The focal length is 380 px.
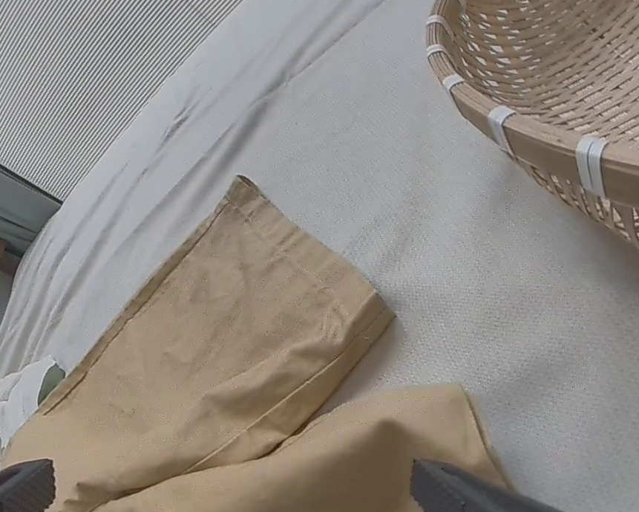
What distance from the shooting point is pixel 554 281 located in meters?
0.161

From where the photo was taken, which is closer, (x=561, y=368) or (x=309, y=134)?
(x=561, y=368)

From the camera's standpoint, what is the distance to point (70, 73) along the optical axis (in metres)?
0.960

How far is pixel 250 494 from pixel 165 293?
0.257 m

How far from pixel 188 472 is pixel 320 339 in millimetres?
106

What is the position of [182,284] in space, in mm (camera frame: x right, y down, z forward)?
(-130, 27, 351)

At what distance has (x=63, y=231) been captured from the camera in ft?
2.768

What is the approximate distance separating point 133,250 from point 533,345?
46.2 centimetres

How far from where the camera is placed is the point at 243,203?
34.8 cm

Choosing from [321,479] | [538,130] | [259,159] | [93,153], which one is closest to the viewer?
[538,130]

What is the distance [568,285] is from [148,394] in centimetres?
31.3

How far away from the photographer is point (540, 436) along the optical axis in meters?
0.136

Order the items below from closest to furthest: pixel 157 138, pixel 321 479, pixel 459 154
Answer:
pixel 321 479
pixel 459 154
pixel 157 138

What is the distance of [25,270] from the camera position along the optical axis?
38.44 inches

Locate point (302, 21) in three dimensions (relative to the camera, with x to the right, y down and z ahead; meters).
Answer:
(-0.012, -0.327, 0.498)

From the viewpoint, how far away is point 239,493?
0.155 metres

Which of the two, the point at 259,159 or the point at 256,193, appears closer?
the point at 256,193

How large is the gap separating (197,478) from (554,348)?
0.590 feet

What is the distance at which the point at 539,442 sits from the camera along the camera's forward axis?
13.5cm

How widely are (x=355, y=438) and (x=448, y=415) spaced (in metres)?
0.035

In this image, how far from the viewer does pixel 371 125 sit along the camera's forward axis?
0.973ft

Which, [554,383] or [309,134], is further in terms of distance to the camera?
[309,134]

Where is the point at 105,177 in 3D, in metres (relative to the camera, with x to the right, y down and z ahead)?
(-0.507, -0.195, 0.820)
